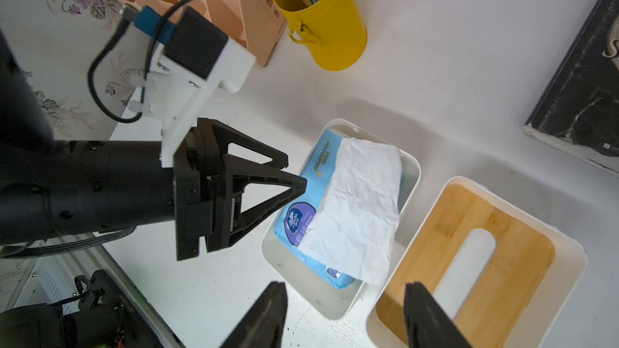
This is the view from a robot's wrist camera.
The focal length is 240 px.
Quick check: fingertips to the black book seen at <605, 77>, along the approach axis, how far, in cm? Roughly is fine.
19 centimeters.
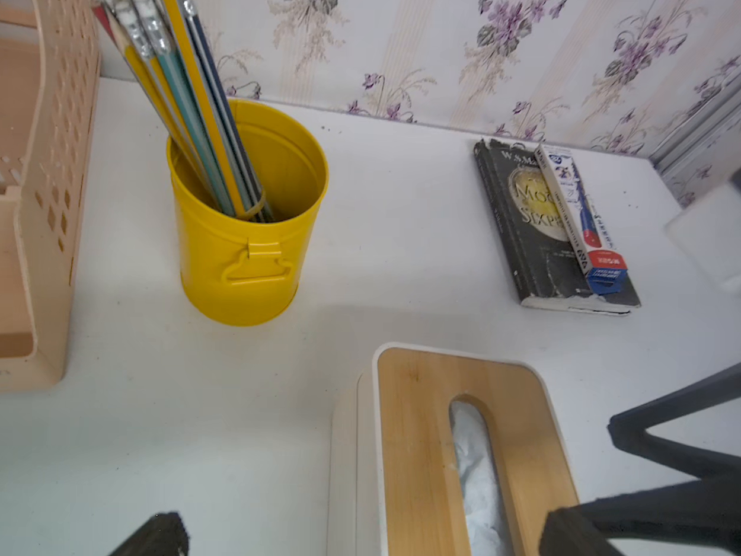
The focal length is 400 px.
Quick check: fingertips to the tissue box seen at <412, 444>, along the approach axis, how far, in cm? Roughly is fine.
9 centimeters.
